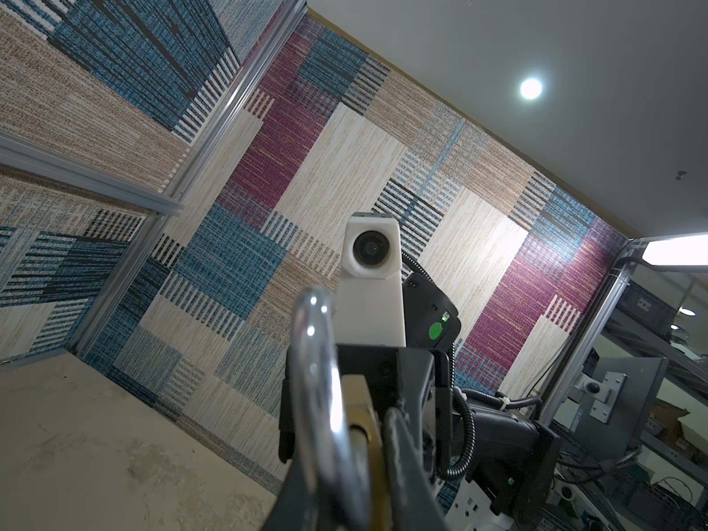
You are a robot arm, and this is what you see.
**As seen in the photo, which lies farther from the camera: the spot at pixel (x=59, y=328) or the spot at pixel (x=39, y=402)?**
The spot at pixel (x=59, y=328)

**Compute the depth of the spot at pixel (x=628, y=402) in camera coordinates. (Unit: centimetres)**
61.5 centimetres

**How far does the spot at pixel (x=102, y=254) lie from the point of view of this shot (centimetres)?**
65.7 centimetres

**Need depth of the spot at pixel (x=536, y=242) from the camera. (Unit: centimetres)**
73.5 centimetres

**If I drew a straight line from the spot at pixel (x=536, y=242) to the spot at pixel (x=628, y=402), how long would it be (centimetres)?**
36.1 centimetres

